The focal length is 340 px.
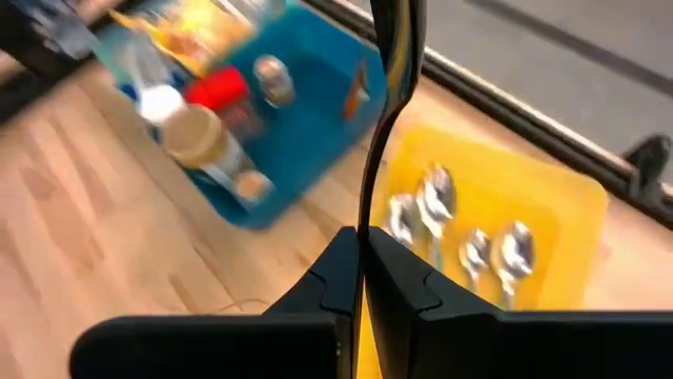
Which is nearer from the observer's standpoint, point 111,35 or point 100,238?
point 100,238

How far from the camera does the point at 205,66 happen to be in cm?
41.2

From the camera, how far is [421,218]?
1.182 ft

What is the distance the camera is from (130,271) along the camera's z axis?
0.405 metres

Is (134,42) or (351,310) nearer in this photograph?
(351,310)

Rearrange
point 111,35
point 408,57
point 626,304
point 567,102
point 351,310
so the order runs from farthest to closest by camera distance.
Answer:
point 567,102 → point 111,35 → point 626,304 → point 408,57 → point 351,310

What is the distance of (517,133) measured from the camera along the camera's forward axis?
0.397 metres

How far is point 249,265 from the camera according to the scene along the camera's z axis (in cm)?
38.6

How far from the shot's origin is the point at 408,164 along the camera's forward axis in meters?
0.388

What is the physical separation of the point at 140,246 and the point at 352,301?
431 mm

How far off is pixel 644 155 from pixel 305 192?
0.356 meters

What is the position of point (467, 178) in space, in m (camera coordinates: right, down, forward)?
(0.146, -0.010, 0.378)

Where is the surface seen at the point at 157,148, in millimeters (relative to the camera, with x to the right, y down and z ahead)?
(-248, -54, 476)

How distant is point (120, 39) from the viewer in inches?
19.02

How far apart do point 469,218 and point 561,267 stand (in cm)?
9.6

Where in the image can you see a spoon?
(398, 86)

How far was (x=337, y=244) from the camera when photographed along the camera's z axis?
0.308ft

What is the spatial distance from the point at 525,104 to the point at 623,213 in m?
0.153
